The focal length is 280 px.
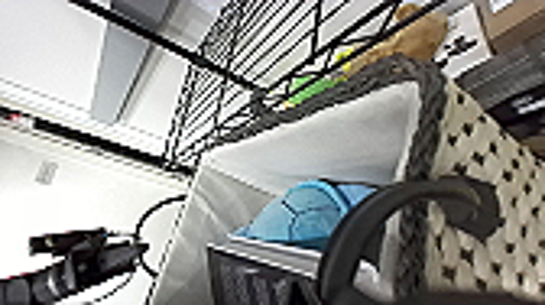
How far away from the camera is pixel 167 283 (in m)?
0.381

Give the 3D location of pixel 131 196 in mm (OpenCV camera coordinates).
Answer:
(-1410, 437, 2992)

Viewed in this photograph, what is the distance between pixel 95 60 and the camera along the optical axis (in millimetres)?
1009

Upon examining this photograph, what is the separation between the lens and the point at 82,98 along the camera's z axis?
1335mm

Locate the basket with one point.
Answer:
(326, 147)

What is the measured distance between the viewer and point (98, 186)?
2.828 m

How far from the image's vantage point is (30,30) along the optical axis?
921mm

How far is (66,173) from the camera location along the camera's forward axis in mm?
2698

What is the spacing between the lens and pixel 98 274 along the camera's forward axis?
428 millimetres

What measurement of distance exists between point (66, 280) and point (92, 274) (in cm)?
3.3

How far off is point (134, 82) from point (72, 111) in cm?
60.6

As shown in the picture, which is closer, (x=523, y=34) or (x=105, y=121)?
(x=523, y=34)

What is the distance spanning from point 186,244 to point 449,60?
543 millimetres

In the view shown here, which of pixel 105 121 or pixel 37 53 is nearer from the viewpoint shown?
pixel 37 53

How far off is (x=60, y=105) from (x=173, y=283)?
148.9cm

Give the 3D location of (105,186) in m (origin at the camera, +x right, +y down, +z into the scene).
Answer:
(-1.612, 0.320, 2.861)

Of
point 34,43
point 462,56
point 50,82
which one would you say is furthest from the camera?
point 50,82

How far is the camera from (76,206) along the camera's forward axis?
2.715m
